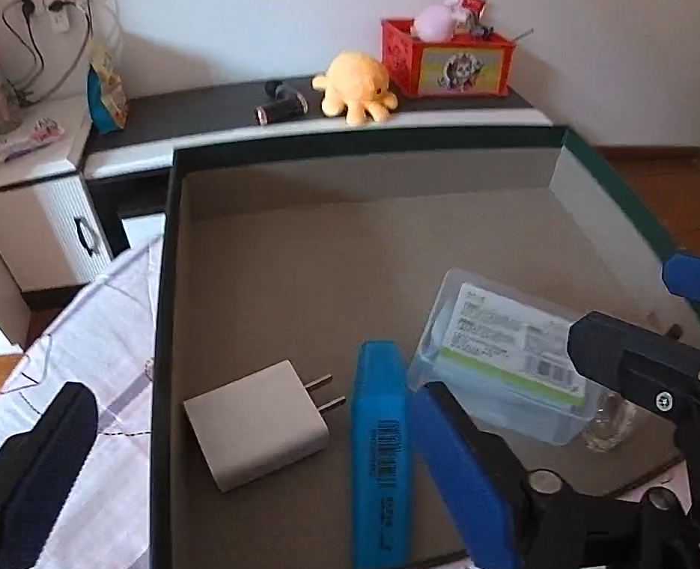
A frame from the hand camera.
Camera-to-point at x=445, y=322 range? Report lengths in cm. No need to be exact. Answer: 21
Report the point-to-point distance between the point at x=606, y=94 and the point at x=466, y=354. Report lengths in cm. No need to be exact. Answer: 189
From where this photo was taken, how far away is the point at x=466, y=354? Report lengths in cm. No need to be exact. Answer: 19
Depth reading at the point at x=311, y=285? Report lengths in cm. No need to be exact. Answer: 26
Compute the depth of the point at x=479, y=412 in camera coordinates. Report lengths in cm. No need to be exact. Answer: 20
